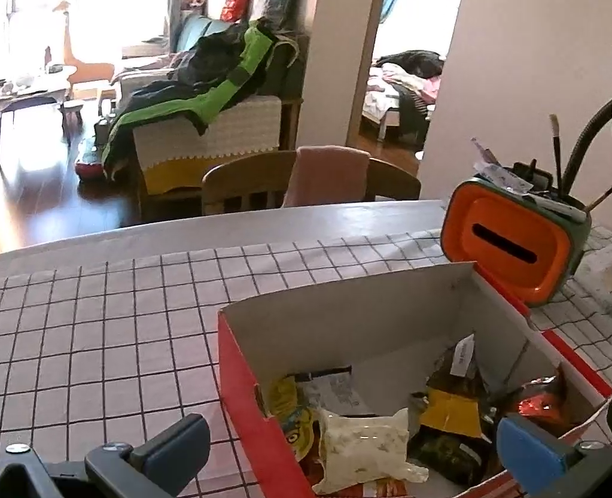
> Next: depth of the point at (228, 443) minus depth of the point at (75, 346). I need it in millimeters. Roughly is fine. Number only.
-76
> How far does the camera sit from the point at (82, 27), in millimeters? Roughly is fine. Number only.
3748
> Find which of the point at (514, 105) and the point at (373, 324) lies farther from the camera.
point at (514, 105)
